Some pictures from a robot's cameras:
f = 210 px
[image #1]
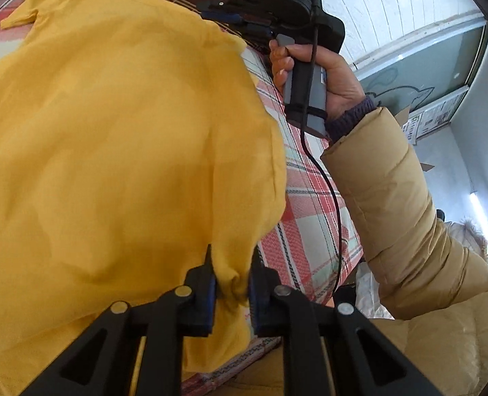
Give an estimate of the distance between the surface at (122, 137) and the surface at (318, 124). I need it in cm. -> They're about 18.0 cm apart.
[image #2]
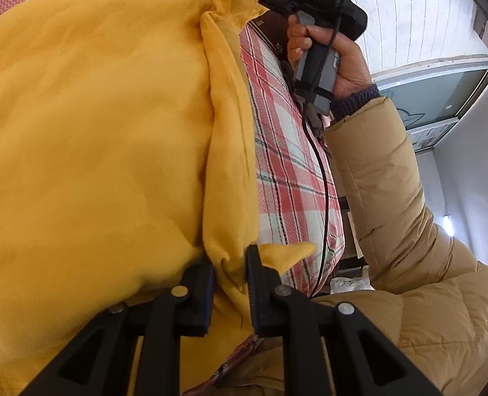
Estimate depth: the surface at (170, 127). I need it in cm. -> Somewhere near 11.8 cm.
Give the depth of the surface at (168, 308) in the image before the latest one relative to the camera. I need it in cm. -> I'd say 6.5 cm.
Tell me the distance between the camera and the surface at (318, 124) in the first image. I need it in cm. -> The surface at (318, 124) in the first image sits about 19.8 cm away.
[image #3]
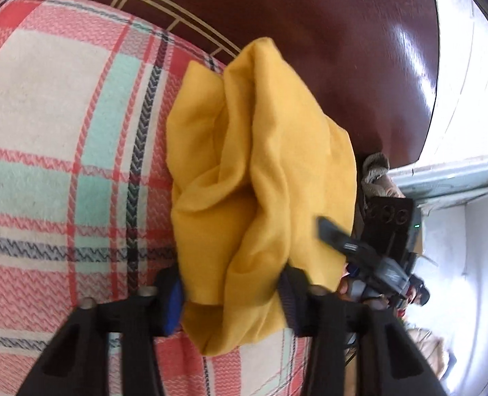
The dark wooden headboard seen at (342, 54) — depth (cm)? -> That's 16.7 cm.
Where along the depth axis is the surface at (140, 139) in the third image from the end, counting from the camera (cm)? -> About 11.9 cm from the camera.
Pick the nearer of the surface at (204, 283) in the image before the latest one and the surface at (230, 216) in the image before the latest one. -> The surface at (204, 283) in the image before the latest one, it seems.
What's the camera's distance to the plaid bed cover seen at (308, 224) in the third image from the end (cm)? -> I'd say 26.8 cm.
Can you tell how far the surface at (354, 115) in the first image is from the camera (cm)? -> Somewhere near 18.9 cm.
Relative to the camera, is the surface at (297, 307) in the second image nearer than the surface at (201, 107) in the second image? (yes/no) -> yes
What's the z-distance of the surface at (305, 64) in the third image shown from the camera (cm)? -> Roughly 18.8 cm.
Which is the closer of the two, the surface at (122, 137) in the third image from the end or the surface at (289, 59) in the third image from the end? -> The surface at (122, 137) in the third image from the end is closer.
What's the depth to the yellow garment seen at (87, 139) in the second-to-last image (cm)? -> The depth is 7.5 cm.
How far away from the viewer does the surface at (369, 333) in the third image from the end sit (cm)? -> It's roughly 5.2 cm from the lens.
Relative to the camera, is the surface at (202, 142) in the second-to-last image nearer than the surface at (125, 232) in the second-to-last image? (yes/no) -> no
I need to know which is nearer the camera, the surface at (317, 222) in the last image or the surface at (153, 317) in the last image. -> The surface at (153, 317) in the last image is closest.
